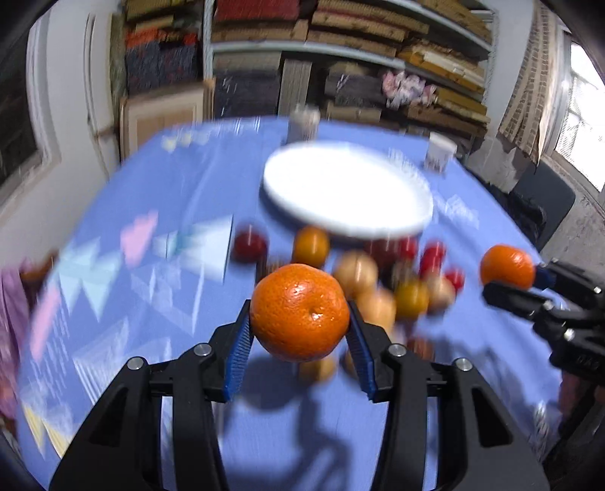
Determine the physical width of the orange located at (299, 309). It's about 43 millimetres across.
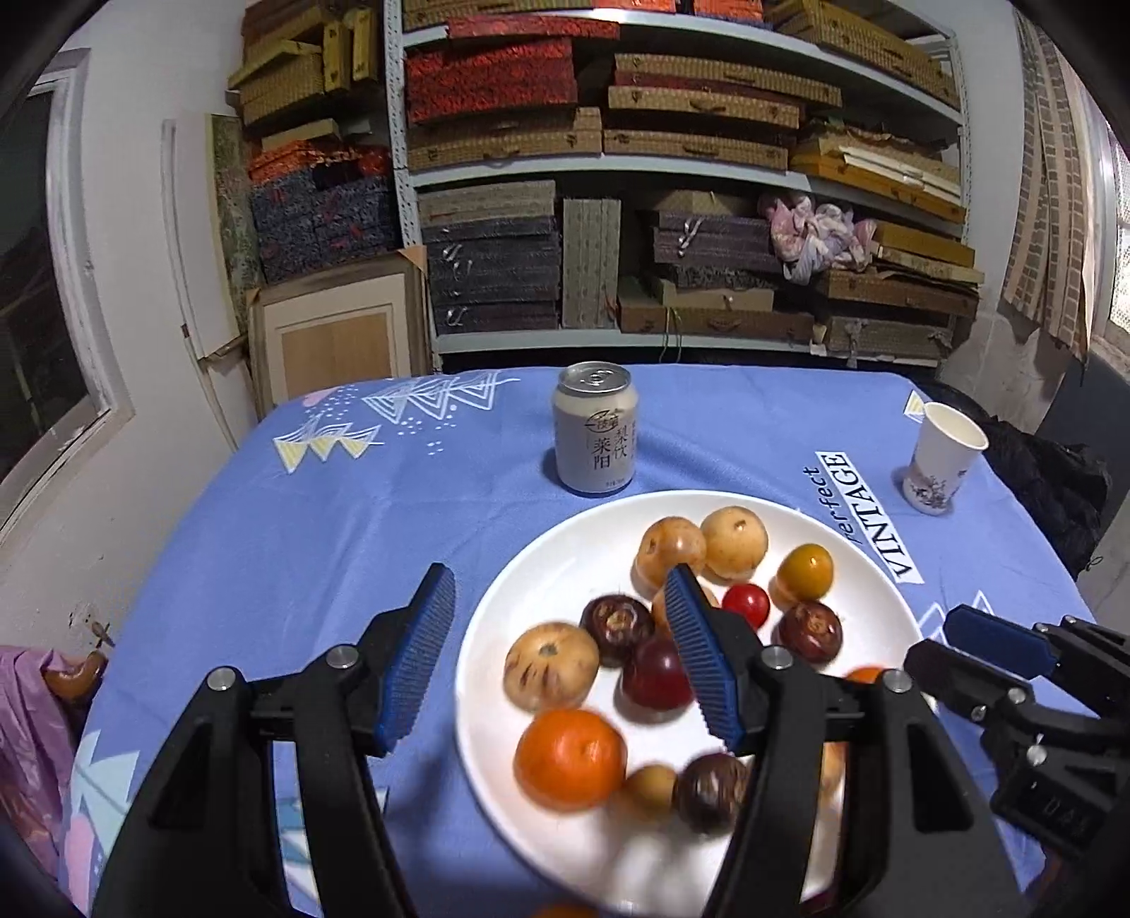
Determine the physical width of the silver drink can located at (594, 400). It's about 60 millimetres across.
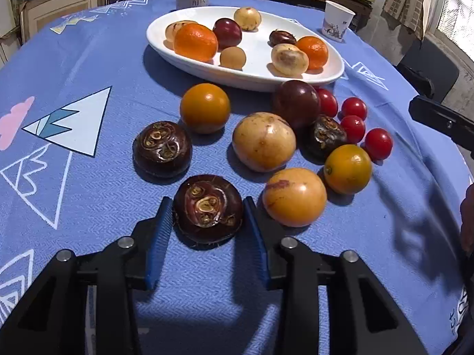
Determine the physical width of the dark round fruit located at (206, 201). It's about 38 millimetres across.
